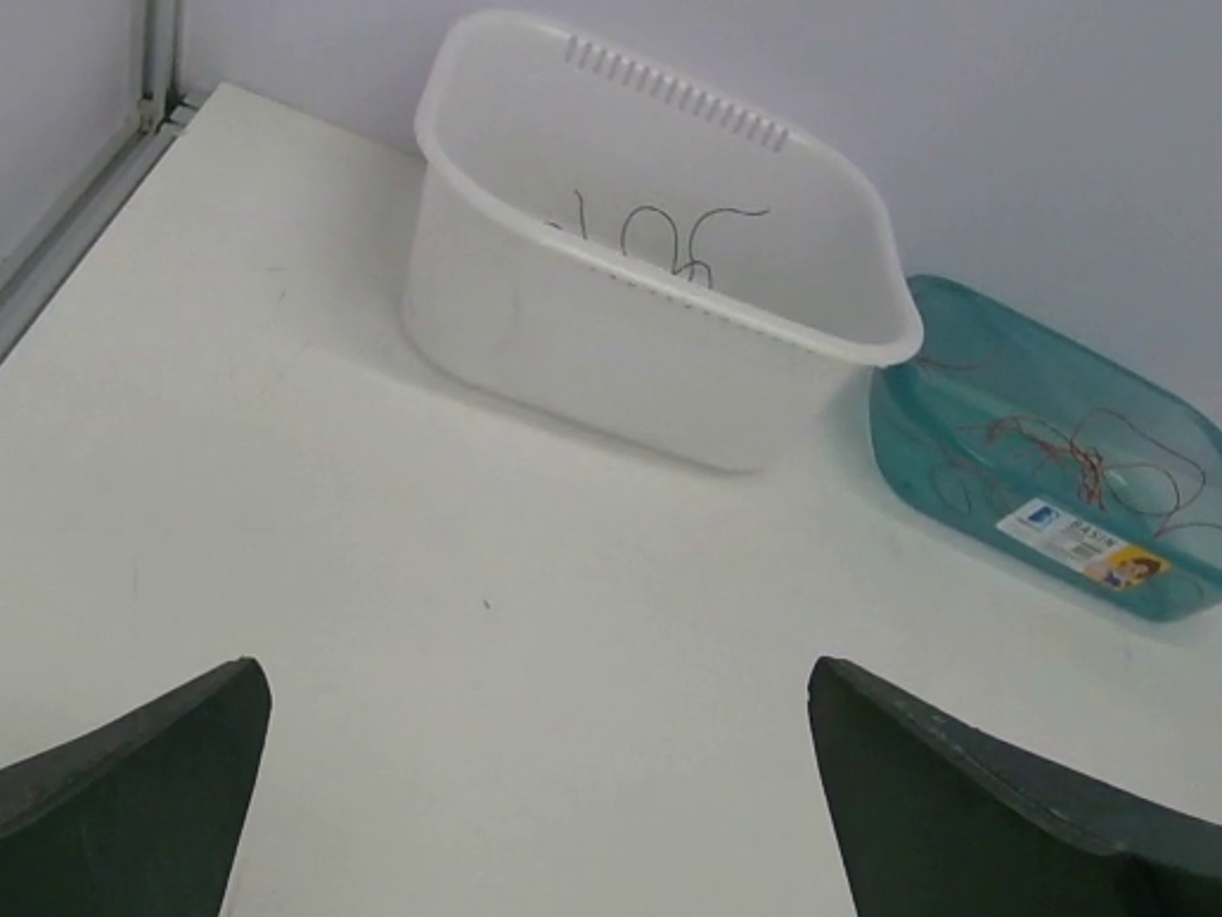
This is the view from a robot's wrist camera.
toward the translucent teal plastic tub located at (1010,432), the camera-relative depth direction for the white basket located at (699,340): farther
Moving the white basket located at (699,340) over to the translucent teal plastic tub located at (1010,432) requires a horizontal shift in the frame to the right.
